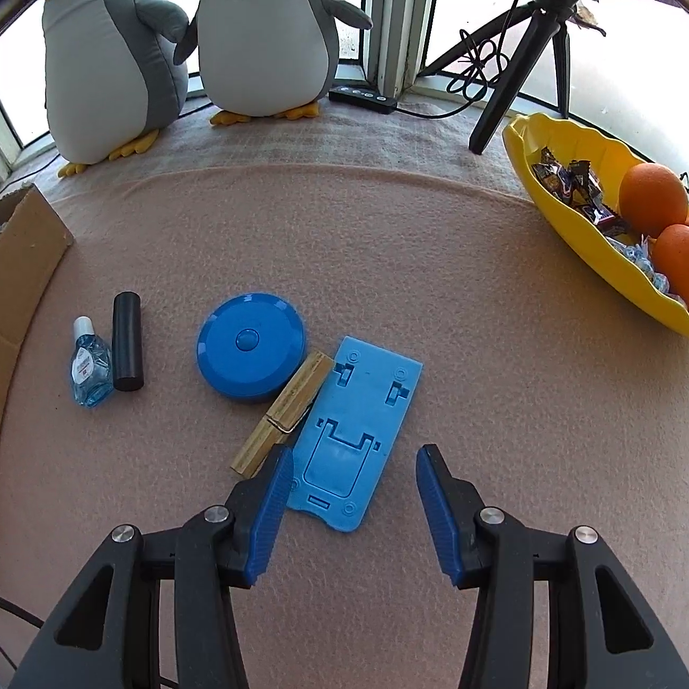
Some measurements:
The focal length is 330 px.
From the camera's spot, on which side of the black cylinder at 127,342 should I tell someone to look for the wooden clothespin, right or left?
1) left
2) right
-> 2
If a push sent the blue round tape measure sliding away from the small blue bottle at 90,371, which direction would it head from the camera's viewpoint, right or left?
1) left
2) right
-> 2
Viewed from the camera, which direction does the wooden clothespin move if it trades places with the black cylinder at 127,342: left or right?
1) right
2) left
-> 2
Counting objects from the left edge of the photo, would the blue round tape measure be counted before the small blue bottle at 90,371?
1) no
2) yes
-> 1
